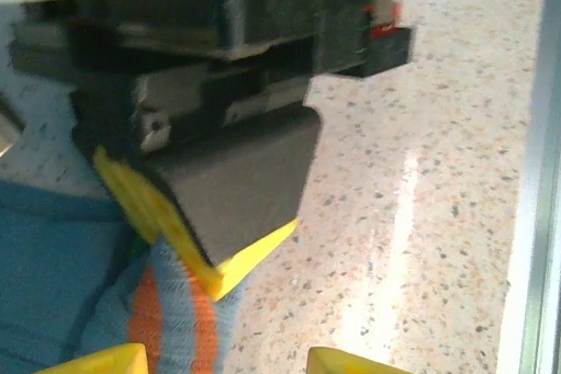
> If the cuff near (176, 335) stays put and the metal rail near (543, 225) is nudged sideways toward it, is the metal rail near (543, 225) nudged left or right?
left
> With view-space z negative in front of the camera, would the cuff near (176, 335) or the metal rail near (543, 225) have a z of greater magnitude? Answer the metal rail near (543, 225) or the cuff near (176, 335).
the metal rail
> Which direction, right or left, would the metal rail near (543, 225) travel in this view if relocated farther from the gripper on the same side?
right
